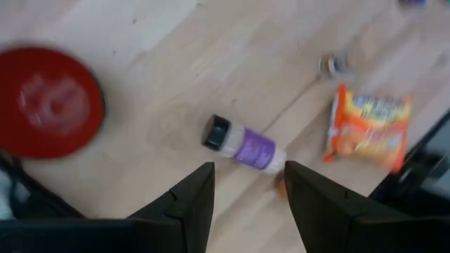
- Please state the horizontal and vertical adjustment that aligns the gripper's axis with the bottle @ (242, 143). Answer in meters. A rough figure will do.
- Right by 0.01 m, down by 0.06 m
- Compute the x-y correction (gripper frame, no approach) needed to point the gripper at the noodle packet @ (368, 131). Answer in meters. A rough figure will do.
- Right by 0.19 m, down by 0.06 m
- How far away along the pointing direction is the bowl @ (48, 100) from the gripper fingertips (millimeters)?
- 139 mm
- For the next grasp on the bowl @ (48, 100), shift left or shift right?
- Left
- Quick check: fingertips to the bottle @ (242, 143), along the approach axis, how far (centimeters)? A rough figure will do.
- 17 cm
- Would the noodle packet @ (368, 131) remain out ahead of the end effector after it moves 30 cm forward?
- No
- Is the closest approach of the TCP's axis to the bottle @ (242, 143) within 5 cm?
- No
